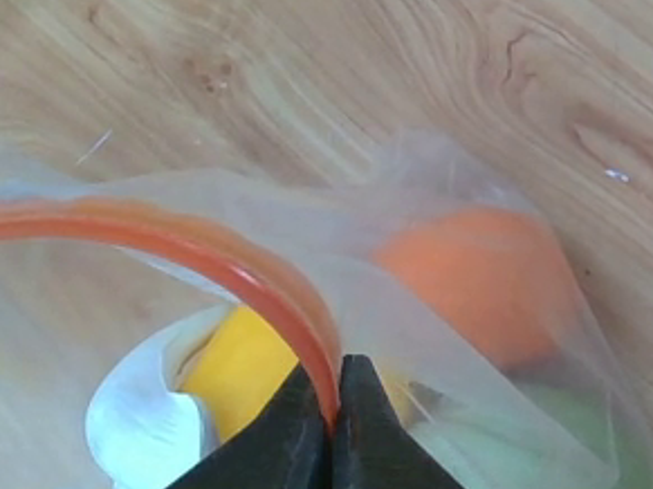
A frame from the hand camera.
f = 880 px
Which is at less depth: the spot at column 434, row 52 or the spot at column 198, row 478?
the spot at column 198, row 478
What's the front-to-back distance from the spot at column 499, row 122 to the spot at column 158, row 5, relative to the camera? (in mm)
56 millimeters
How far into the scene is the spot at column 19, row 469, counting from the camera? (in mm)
405 millimeters
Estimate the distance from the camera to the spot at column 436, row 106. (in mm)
369 millimeters
